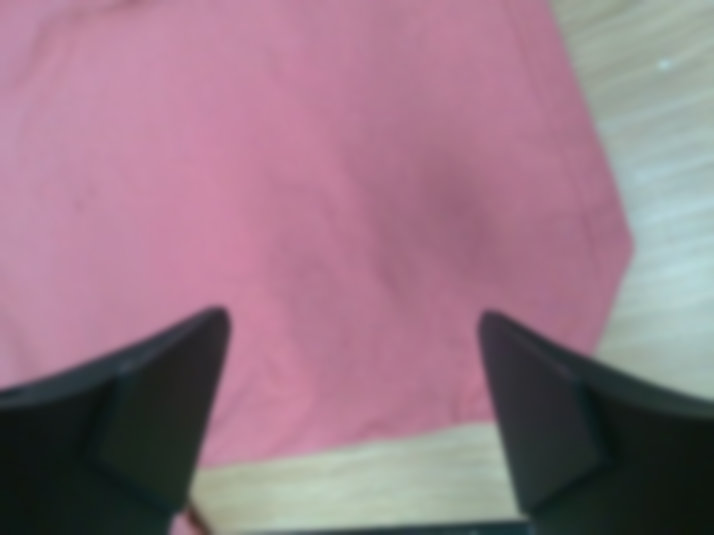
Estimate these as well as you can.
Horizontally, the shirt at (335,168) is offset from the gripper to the left.
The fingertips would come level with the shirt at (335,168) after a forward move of 151 mm.
